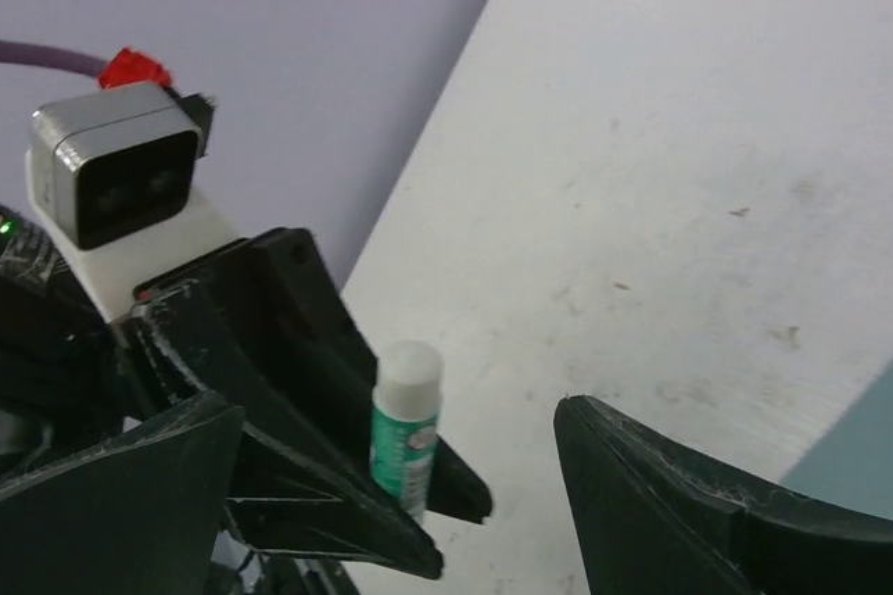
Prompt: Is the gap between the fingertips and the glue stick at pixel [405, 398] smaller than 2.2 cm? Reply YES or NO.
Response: YES.

